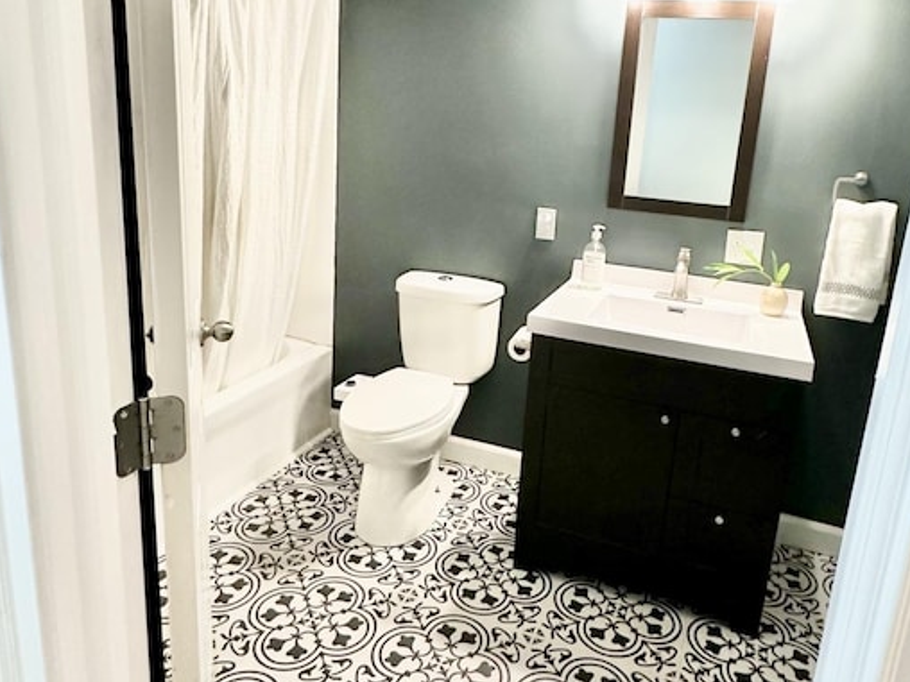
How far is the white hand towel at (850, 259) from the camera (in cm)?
213.3
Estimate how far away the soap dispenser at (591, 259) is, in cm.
244.5
